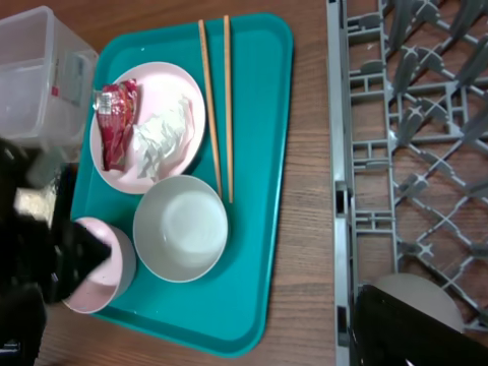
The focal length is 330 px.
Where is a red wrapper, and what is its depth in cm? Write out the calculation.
Location: (115, 120)
Opposite edges: (117, 84), (117, 169)
Size in pixels = 169 - 84 = 85 px
Actual size: about 12.4 cm
Depth = focal length * actual size / size in pixels = 330 * 12.4 / 85 = 48.1 cm
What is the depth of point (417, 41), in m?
0.341
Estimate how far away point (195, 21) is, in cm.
47.3
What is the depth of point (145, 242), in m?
0.401
